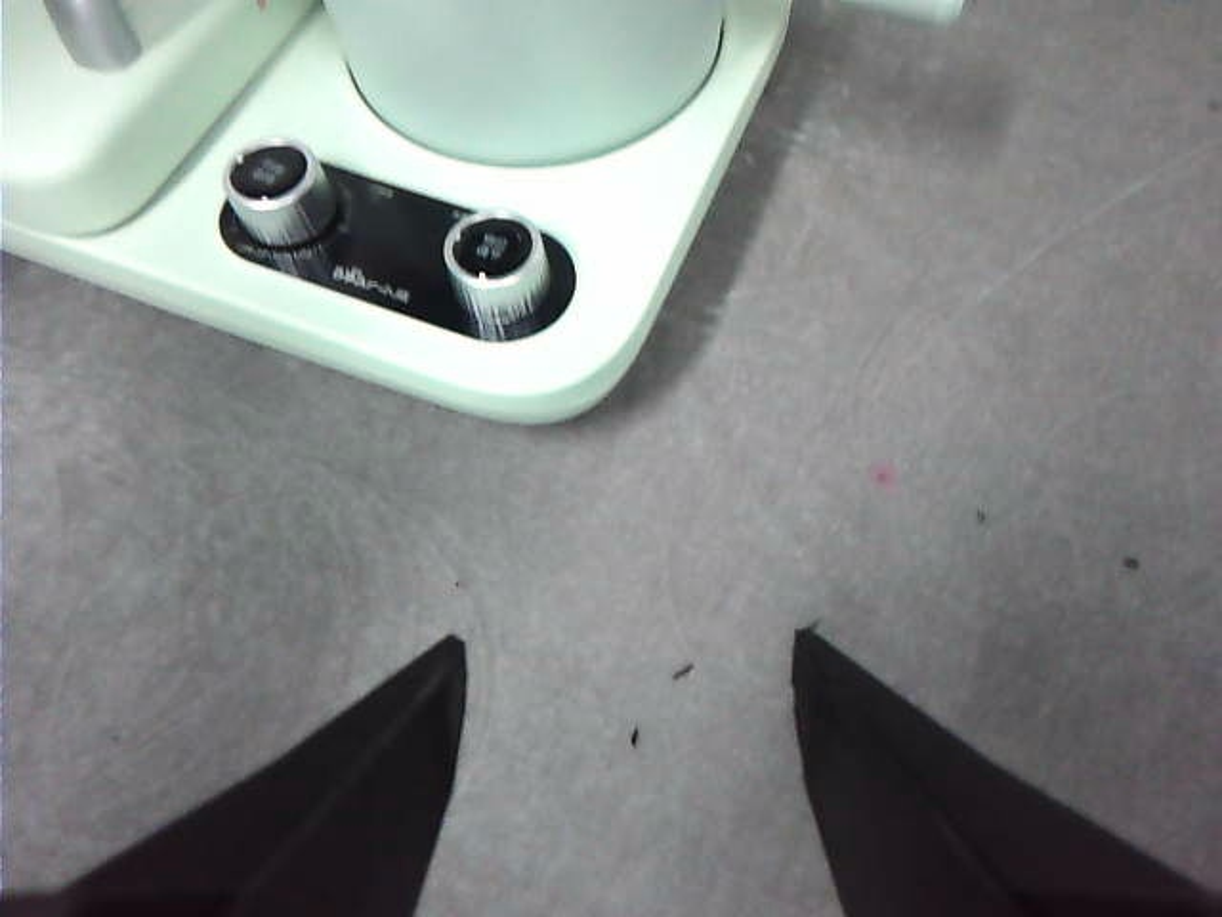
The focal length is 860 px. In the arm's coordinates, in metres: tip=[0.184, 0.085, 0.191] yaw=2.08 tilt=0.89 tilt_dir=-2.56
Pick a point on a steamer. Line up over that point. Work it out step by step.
Steamer: at (527, 69)
Going straight down, the gripper lands at: (671, 822)
Error right in the picture ≈ -0.040 m
Error up in the picture ≈ 0.220 m
Picture right, in the arm's axes = (cos(yaw), sin(yaw)) = (cos(2.08), sin(2.08)) = (-0.487, 0.873)
Picture up, in the arm's axes = (-sin(yaw), cos(yaw)) = (-0.873, -0.487)
Move = error right * picture right + error up * picture up = -0.040 * (-0.487, 0.873) + 0.220 * (-0.873, -0.487) = (-0.173, -0.142) m
Target = tip + move = (0.184, 0.085) + (-0.173, -0.142) = (0.011, -0.057) m
Length of the move = sqrt((-0.173)^2 + (-0.142)^2) = 0.224 m
Lined up before the move (within 0.02 m)? 0.224 >= 0.02, so no
